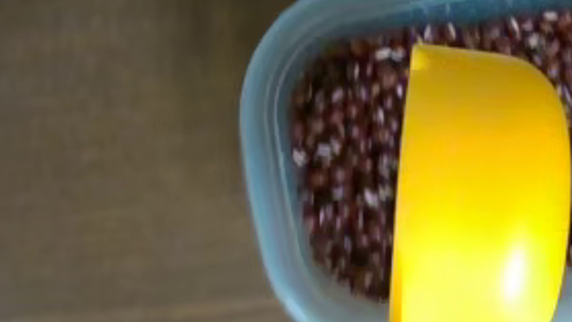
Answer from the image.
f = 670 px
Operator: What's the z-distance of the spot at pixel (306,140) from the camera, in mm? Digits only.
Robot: 219
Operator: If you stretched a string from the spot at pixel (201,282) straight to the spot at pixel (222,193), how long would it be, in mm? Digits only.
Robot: 37
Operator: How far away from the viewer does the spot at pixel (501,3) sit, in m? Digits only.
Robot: 0.206
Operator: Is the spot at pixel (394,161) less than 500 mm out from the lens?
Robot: Yes.
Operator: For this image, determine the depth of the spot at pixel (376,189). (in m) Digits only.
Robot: 0.219
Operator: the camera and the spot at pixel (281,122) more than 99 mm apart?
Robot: Yes.
